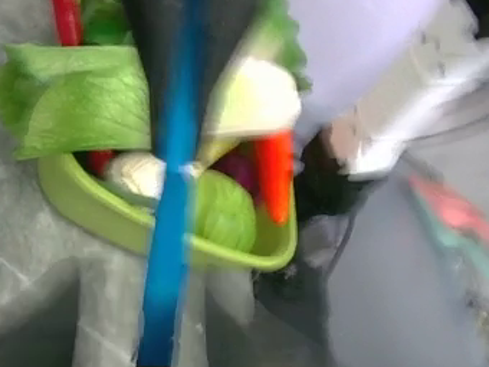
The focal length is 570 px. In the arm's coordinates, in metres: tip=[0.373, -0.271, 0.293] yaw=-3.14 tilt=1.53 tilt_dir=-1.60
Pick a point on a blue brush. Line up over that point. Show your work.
Blue brush: pixel (164, 279)
Spot straight below the gripper: (142, 274)
Offset right in the picture ≈ -0.002 m
Offset up in the picture ≈ -0.009 m
Picture right, in the arm's axes = (cos(yaw), sin(yaw)) = (cos(-3.14), sin(-3.14)) = (-1.000, -0.002)
Picture up, in the arm's axes = (-sin(yaw), cos(yaw)) = (0.002, -1.000)
Move = offset right * picture right + offset up * picture up = -0.002 * (-1.000, -0.002) + (-0.009) * (0.002, -1.000) = (0.002, 0.009) m
Target = tip + move = (0.373, -0.271) + (0.002, 0.009) = (0.375, -0.262) m
Length of the move = sqrt(0.002^2 + 0.009^2) = 0.009 m
Lined up before the move (within 0.02 m)? 0.009 < 0.02, so yes
